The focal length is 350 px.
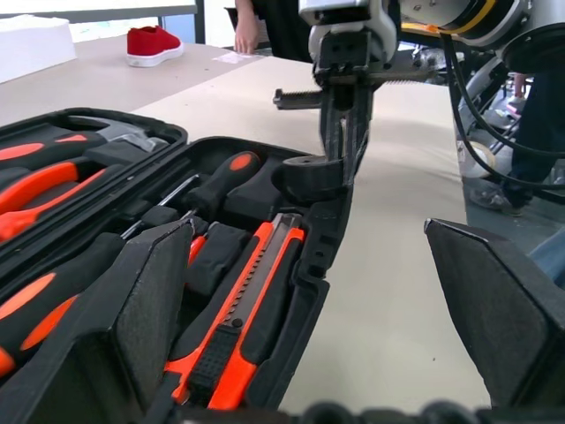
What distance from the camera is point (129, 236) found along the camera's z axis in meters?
0.200

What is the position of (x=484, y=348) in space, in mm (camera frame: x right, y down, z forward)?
(44, 29, 74)

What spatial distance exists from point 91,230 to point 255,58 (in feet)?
2.155

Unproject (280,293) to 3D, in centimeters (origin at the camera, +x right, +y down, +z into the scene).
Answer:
(0.0, 3.9, 17.1)

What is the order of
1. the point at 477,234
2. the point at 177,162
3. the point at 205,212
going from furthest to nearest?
1. the point at 177,162
2. the point at 205,212
3. the point at 477,234

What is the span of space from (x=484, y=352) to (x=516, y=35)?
0.322 metres

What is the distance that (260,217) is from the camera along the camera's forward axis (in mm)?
228

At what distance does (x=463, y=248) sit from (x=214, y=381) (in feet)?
0.336

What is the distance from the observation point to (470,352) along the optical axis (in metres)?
0.079

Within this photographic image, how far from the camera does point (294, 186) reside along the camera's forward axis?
0.246 meters

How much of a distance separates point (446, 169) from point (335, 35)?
0.640 ft

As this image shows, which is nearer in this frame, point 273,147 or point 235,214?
point 235,214

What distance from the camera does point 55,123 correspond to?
309 mm

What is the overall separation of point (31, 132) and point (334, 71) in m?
0.250

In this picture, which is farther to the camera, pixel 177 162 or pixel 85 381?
pixel 177 162

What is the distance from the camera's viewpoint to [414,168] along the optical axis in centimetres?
35.2

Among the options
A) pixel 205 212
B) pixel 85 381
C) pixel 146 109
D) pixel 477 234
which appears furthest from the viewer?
pixel 146 109

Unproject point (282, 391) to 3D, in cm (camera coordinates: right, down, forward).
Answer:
(0.1, 6.6, 13.0)

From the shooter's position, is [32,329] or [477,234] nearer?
[477,234]

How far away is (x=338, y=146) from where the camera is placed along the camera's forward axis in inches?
9.31

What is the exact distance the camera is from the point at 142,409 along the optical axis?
69 millimetres

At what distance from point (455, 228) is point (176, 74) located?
1.927 feet

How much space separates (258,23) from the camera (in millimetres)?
1012
